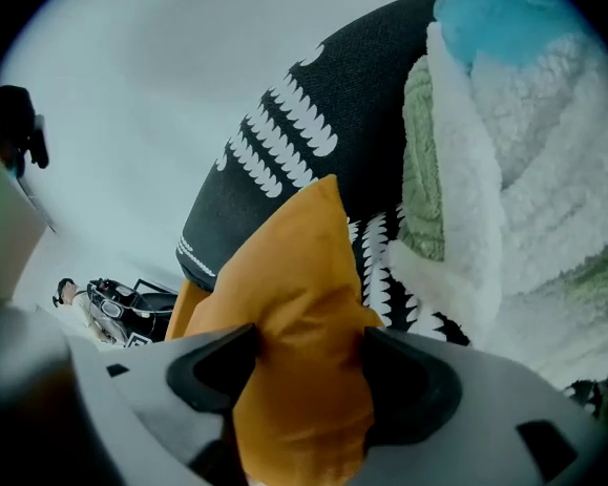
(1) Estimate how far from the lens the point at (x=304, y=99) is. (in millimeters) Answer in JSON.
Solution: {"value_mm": 191}
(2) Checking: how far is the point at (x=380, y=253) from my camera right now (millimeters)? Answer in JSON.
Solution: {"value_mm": 241}
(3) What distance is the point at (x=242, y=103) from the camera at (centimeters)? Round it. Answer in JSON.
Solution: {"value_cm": 25}
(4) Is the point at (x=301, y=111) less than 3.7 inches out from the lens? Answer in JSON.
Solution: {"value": false}
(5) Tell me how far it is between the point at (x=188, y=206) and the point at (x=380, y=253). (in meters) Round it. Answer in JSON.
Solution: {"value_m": 0.58}
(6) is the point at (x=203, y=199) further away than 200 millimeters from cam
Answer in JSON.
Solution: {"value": true}
